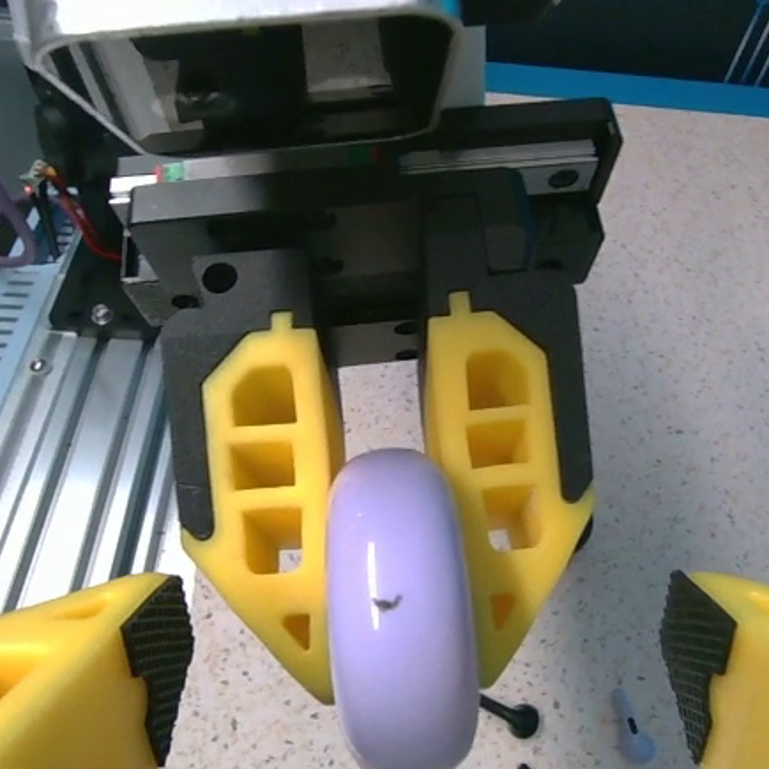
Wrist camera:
(1) Which direction, left or right, aligns the end effector with the lavender earbud at <631, 727>?
Solution: right
(2) Which direction, left or right, aligns the end effector with the aluminium rail at <7, 433>?
Solution: left
(3) Which direction, left or right, aligns the end effector with the black earbud at <515, 716>?
Solution: right
(4) From the camera, how far is the case at <400, 601>? Answer in cm. Round it.
Solution: about 9cm
